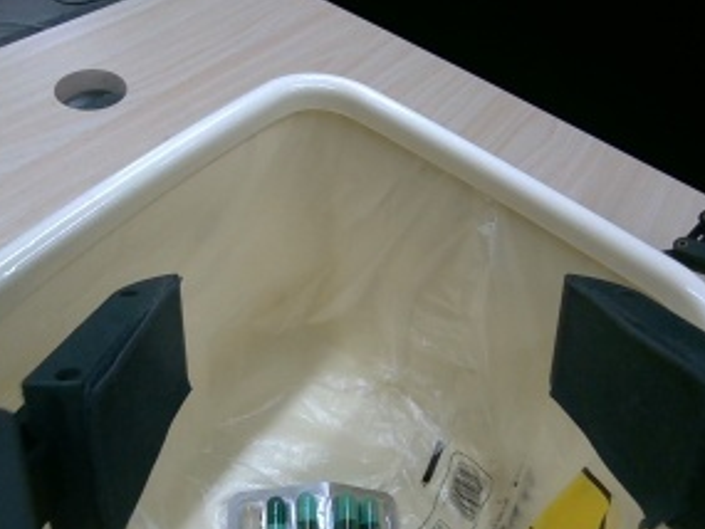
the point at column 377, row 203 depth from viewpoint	20 cm.
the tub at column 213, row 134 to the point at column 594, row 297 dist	11 cm.
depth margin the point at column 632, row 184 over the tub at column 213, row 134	28 cm.
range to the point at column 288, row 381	26 cm.
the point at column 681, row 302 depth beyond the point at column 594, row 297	6 cm.
